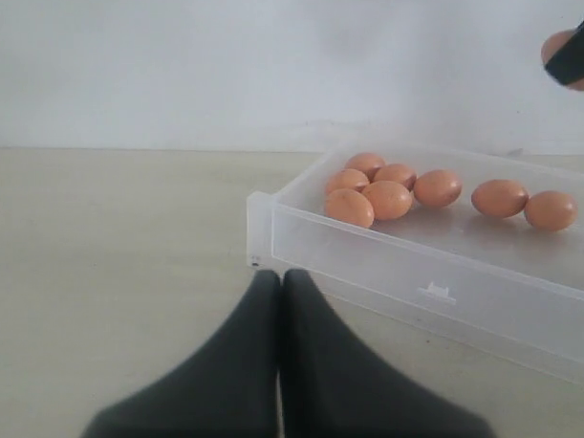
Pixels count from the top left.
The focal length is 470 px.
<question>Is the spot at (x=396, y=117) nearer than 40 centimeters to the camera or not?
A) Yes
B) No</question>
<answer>B</answer>
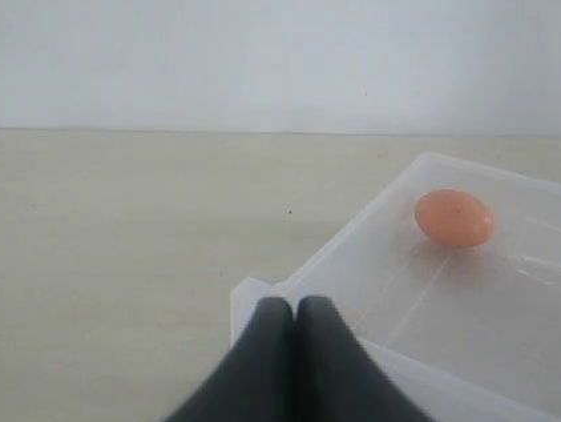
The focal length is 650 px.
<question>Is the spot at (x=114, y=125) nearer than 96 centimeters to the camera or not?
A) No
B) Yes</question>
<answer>B</answer>
